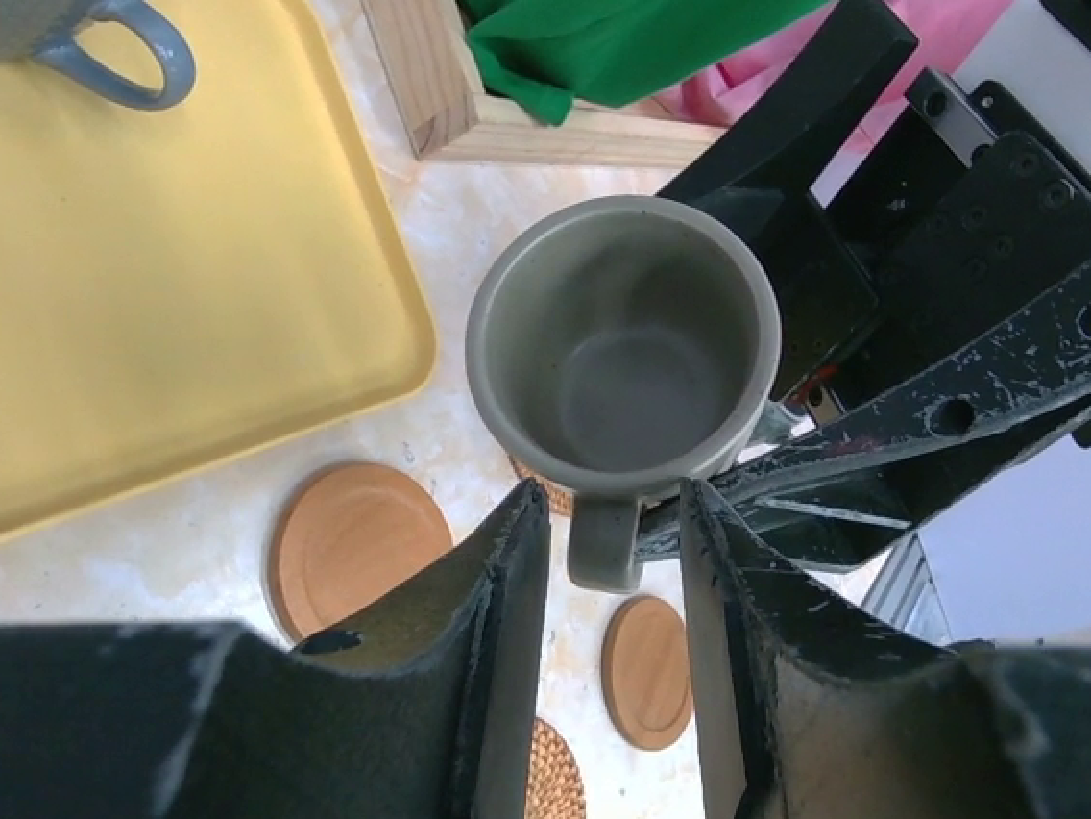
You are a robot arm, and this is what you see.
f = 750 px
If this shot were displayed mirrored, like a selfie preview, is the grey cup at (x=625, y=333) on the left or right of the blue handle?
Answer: Left.
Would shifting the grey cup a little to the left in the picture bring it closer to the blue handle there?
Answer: Yes.
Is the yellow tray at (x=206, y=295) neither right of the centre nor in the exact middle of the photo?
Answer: Yes.
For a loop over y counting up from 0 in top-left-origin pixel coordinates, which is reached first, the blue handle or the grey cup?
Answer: The blue handle.
